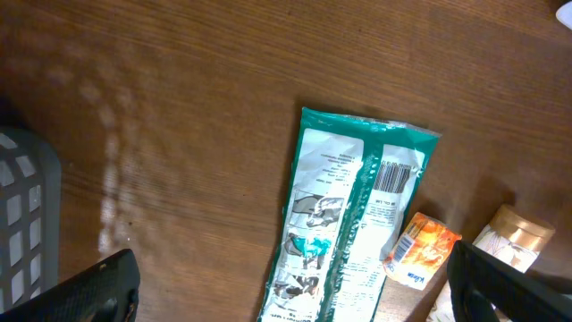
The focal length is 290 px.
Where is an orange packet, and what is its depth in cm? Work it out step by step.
Pixel: (422, 249)
Edge pixels: (400, 282), (440, 223)
Span in the image = √((440 − 400)² + (282 − 223)²) = 71 px
Actual span ≈ 7.7 cm
Depth = focal length × actual span ÷ span in the image = 290 × 7.7 ÷ 71 = 31.5 cm
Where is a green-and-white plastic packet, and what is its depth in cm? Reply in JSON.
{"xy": [362, 156], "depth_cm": 28.1}
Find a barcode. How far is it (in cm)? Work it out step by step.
Pixel: (394, 173)
Edge pixels: (389, 191), (396, 163)
Span in the image = √((396 − 389)² + (191 − 163)²) = 29 px
Actual span ≈ 3.0 cm
Depth = focal length × actual span ÷ span in the image = 290 × 3.0 ÷ 29 = 30.0 cm
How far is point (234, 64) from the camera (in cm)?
27.3
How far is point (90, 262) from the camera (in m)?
0.319
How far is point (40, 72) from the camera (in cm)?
26.8
